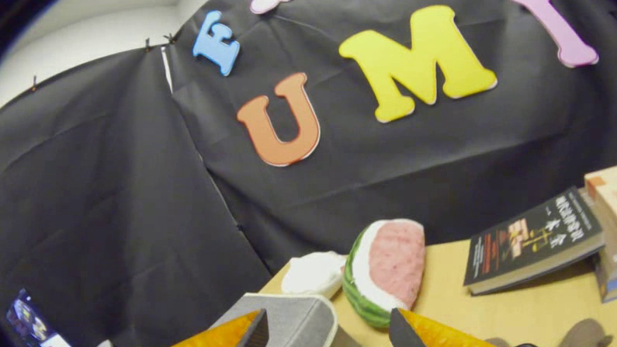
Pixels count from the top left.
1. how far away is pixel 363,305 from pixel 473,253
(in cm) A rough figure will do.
25 centimetres
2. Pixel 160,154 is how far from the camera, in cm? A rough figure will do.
98 centimetres
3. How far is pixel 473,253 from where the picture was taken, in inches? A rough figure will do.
15 inches
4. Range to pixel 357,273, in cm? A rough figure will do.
39 centimetres
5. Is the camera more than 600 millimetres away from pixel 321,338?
No
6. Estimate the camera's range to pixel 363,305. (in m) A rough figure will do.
0.34 metres
